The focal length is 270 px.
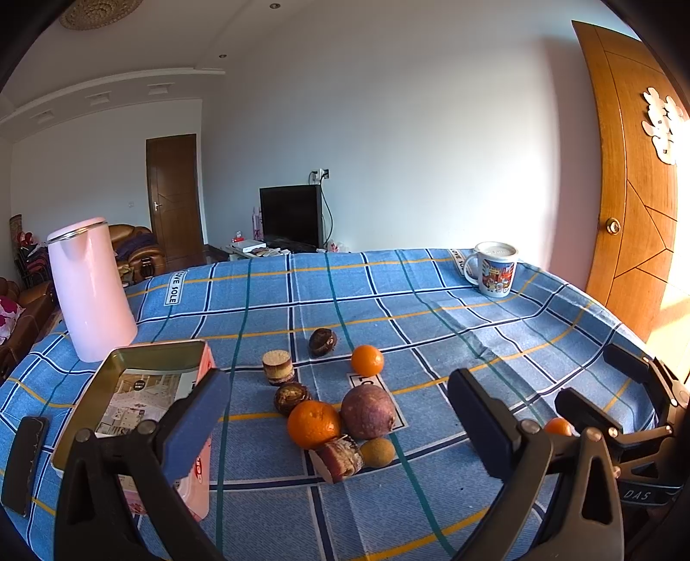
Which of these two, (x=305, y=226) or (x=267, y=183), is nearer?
(x=305, y=226)

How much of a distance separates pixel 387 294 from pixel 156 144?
4.456 m

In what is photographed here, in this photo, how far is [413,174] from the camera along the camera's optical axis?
1.296 m

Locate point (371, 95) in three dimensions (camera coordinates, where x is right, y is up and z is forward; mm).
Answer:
(208, 1223, 1267)

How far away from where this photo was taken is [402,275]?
1.720 ft

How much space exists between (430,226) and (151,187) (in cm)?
405.6

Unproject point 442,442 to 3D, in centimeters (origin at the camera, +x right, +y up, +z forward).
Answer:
(9.5, -13.3, 19.8)

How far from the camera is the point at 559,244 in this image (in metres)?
0.845

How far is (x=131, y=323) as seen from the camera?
35.5 cm

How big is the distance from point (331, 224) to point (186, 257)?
3082 millimetres

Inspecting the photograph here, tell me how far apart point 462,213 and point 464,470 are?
1.269m

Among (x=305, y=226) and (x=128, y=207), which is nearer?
(x=305, y=226)

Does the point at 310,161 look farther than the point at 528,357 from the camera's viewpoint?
Yes

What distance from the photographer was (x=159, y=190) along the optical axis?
321.4cm

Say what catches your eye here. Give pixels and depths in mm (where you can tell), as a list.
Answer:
- pink kettle (90, 289)
- blue checked tablecloth (431, 302): 457 mm
- purple fruit (368, 411): 193 mm
- kiwi (377, 451): 179 mm
- wooden door (634, 194)
- dark phone (23, 462)

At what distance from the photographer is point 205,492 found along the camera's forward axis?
14.4 cm

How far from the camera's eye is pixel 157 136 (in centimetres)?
283.1

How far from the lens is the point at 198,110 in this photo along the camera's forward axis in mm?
3136
